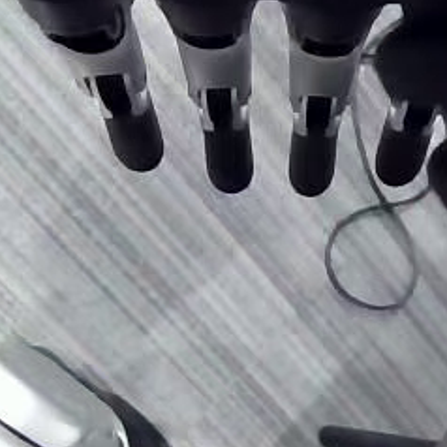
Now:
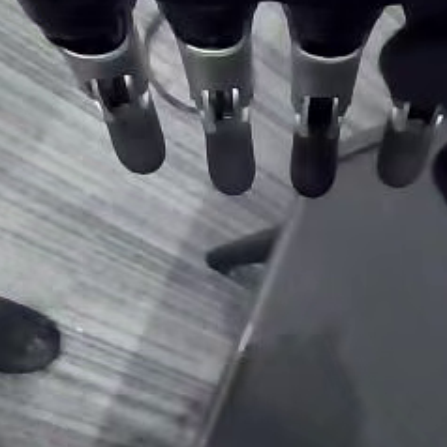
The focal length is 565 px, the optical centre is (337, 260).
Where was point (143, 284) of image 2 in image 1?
[257, 438]
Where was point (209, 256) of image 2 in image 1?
[322, 432]
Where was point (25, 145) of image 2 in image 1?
[209, 285]
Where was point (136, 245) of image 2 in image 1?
[263, 398]
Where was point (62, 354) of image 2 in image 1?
out of view
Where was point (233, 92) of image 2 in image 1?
on the gripper
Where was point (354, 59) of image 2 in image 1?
on the gripper
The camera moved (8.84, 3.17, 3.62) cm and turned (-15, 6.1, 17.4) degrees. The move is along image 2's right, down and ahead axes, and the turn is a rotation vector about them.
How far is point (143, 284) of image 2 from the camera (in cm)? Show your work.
Match in image 1: (257, 438)
Lens distortion: small
Corrected for the turn = (257, 438) rotated by (15, -6.1, -17.4) degrees = (234, 312)
Shift in x = 234 - 143 = 91 px
Pixels from centre = 234 - 337 = -103 px
Depth = (focal length * move right - pixels from centre * move ahead) / shift = (565 * 8.84 - (-103) * 3.62) / 91 = (4994.6 - (-372.86)) / 91 = 5367.46 / 91 = 59.0 cm
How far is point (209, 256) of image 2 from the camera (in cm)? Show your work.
Match in image 1: (322, 432)
Lens distortion: small
Corrected for the turn = (322, 432) rotated by (15, -6.1, -17.4) degrees = (292, 287)
Shift in x = 292 - 209 = 83 px
Pixels from centre = 292 - 337 = -45 px
Depth = (focal length * move right - pixels from centre * move ahead) / shift = (565 * 8.84 - (-45) * 3.62) / 83 = (4994.6 - (-162.9)) / 83 = 5157.5 / 83 = 62.1 cm
